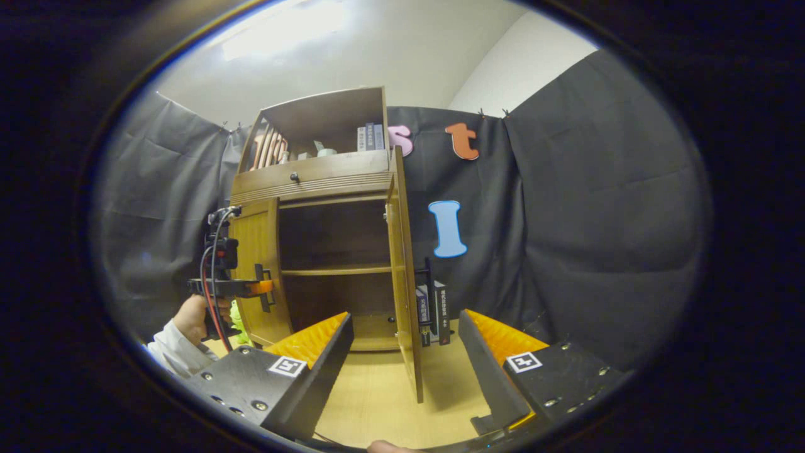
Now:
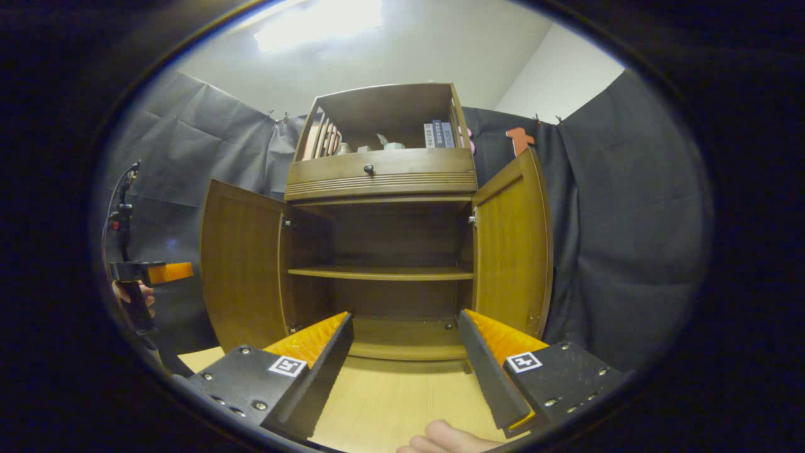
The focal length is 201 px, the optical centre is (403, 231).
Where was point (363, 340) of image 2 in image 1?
hidden
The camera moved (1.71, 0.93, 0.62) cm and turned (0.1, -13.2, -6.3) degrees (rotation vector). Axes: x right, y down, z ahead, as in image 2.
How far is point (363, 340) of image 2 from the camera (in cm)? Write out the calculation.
In image 1: hidden, so can't triangulate
Depth ≈ 77.1 cm
